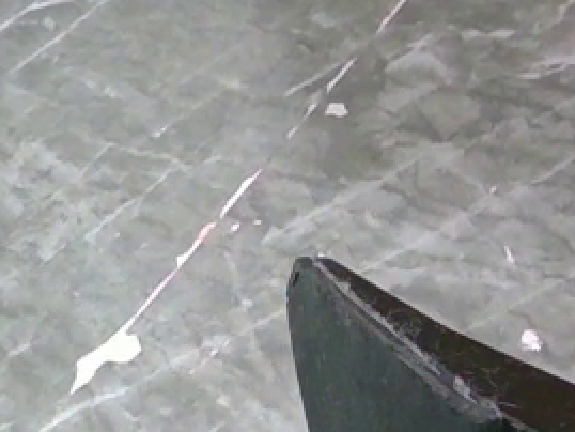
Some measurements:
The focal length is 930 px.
Q1. What's the depth to the point at (x=445, y=5) in centimeters? A rough figure will do. Tell me briefly.
A1. The point at (x=445, y=5) sits about 38 cm away.

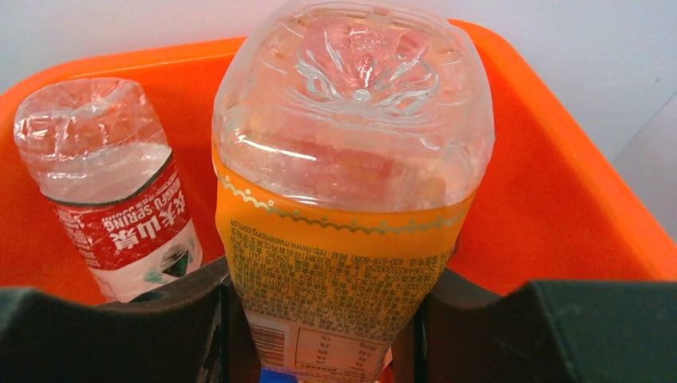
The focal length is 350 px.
Q2. What's the depth to the point at (x=455, y=57) in centimeters? A rough figure will do. Tell me briefly.
A2. The point at (x=455, y=57) sits about 9 cm away.

